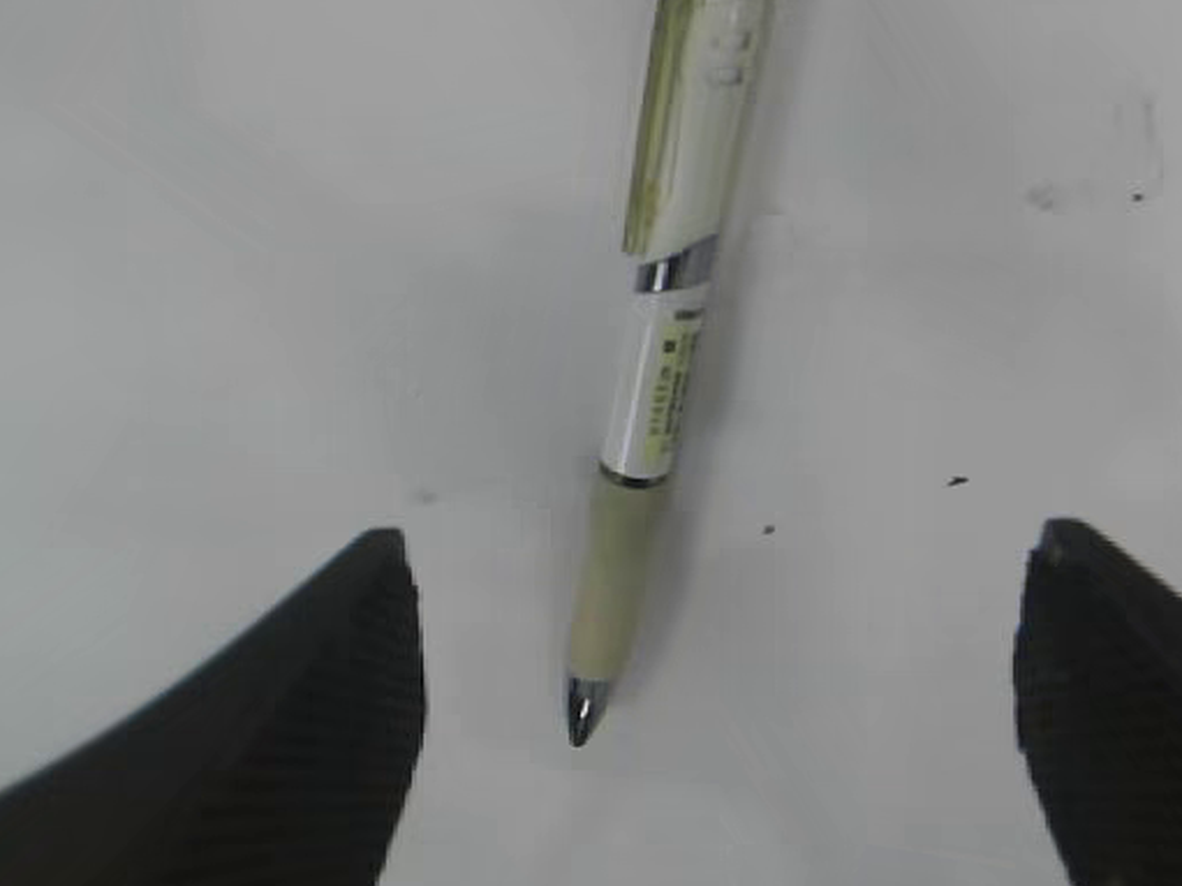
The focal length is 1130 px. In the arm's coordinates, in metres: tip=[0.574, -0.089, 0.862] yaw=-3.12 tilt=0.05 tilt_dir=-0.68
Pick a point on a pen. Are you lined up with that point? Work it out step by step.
Pen: pixel (715, 3)
Spot straight below the gripper: (721, 309)
Gap right in the picture ≈ -0.001 m
Gap up in the picture ≈ 0.049 m
Picture right, in the arm's axes = (cos(yaw), sin(yaw)) = (cos(-3.12), sin(-3.12)) = (-1.000, -0.022)
Picture up, in the arm's axes = (-sin(yaw), cos(yaw)) = (0.022, -1.000)
Move = gap right × picture right + gap up × picture up = -0.001 × (-1.000, -0.022) + 0.049 × (0.022, -1.000) = (0.002, -0.049) m
Target = tip + move = (0.574, -0.089) + (0.002, -0.049) = (0.576, -0.138) m
Distance to move = √(0.002² + (-0.049)²) = 0.049 m
Lined up (within 0.02 m)? 0.049 ≥ 0.02, so no
